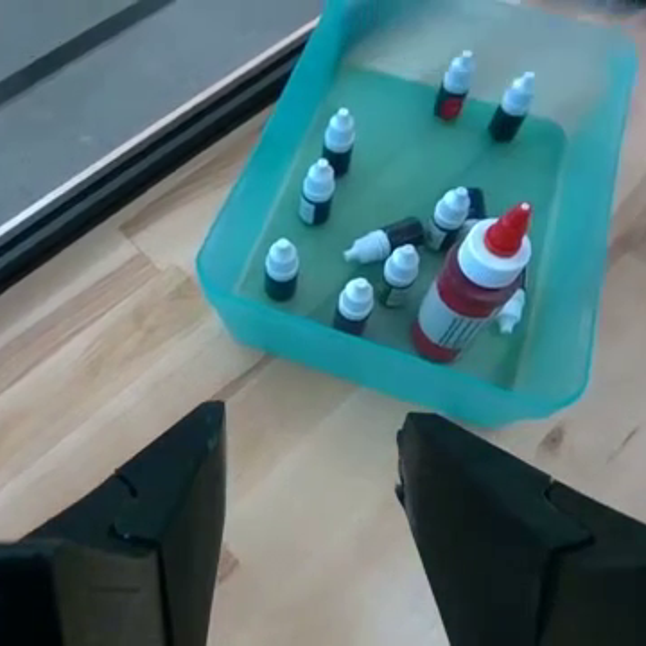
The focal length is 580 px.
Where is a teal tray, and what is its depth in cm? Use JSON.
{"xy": [383, 45], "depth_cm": 41.0}
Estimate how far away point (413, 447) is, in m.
0.096
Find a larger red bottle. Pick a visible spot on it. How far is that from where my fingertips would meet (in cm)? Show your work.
Where the fingertips would meet: pixel (320, 430), depth ≈ 11.0 cm
Larger red bottle: pixel (474, 286), depth ≈ 25.7 cm
Forward = object depth - fingertip depth = 25.7 - 11.0 = 14.7 cm
Right of the fingertips ≈ 8.2 cm
Down from the fingertips ≈ -3.8 cm
Distance = sqrt(forward^2 + right^2 + down^2) = sqrt(14.7^2 + 8.2^2 + (-3.8)^2) = 17.3 cm
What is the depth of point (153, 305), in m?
0.343
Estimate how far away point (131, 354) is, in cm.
33.0
